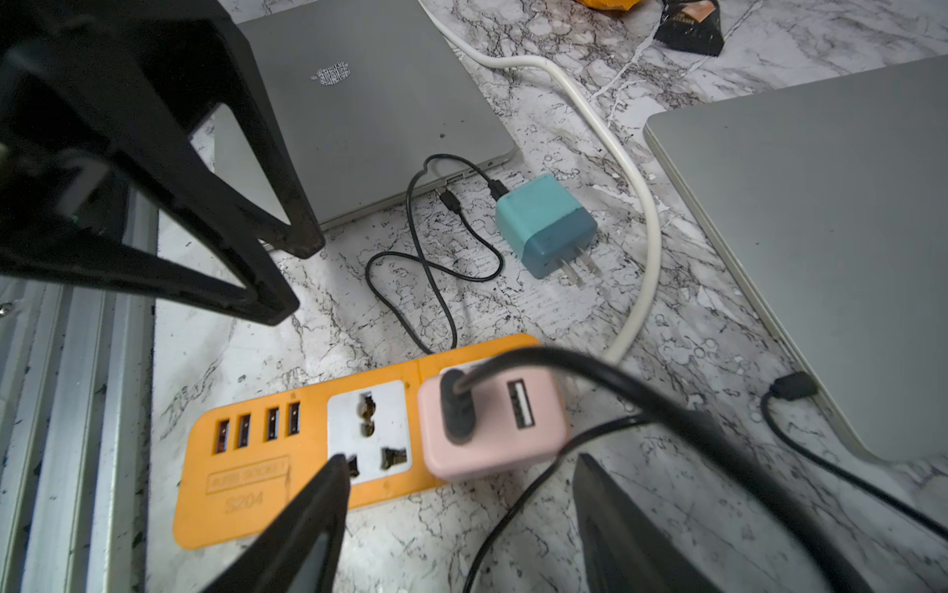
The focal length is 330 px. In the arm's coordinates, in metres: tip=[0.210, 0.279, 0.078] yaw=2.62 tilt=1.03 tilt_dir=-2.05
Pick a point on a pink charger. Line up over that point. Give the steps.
Pink charger: pixel (493, 426)
Spot straight below the gripper: (465, 477)
Error right in the picture ~ 0.009 m
Error up in the picture ~ 0.011 m
Picture right, in the arm's axes = (cos(yaw), sin(yaw)) = (cos(2.62), sin(2.62)) = (-0.867, 0.498)
Picture up, in the arm's axes = (-sin(yaw), cos(yaw)) = (-0.498, -0.867)
Move = error right * picture right + error up * picture up = 0.009 * (-0.867, 0.498) + 0.011 * (-0.498, -0.867) = (-0.013, -0.005) m
Goal = tip + move = (0.210, 0.279) + (-0.013, -0.005) = (0.197, 0.274) m
Distance to move = sqrt((-0.013)**2 + (-0.005)**2) = 0.014 m
Already lined up (within 0.02 m)? 0.014 < 0.02, so yes
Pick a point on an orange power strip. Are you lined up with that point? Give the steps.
Orange power strip: pixel (307, 410)
Spot straight below the gripper: (465, 477)
Error right in the picture ~ -0.072 m
Error up in the picture ~ 0.027 m
Picture right, in the arm's axes = (cos(yaw), sin(yaw)) = (cos(2.62), sin(2.62)) = (-0.867, 0.498)
Picture up, in the arm's axes = (-sin(yaw), cos(yaw)) = (-0.498, -0.867)
Move = error right * picture right + error up * picture up = -0.072 * (-0.867, 0.498) + 0.027 * (-0.498, -0.867) = (0.049, -0.059) m
Goal = tip + move = (0.210, 0.279) + (0.049, -0.059) = (0.259, 0.220) m
Distance to move = sqrt(0.049**2 + (-0.059)**2) = 0.077 m
Lined up (within 0.02 m)? 0.077 >= 0.02, so no
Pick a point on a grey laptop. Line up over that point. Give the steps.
Grey laptop: pixel (821, 215)
Spot straight below the gripper: (465, 477)
Error right in the picture ~ 0.203 m
Error up in the picture ~ 0.128 m
Picture right, in the arm's axes = (cos(yaw), sin(yaw)) = (cos(2.62), sin(2.62)) = (-0.867, 0.498)
Picture up, in the arm's axes = (-sin(yaw), cos(yaw)) = (-0.498, -0.867)
Move = error right * picture right + error up * picture up = 0.203 * (-0.867, 0.498) + 0.128 * (-0.498, -0.867) = (-0.240, -0.010) m
Goal = tip + move = (0.210, 0.279) + (-0.240, -0.010) = (-0.030, 0.269) m
Distance to move = sqrt((-0.240)**2 + (-0.010)**2) = 0.240 m
Already lined up (within 0.02 m)? 0.240 >= 0.02, so no
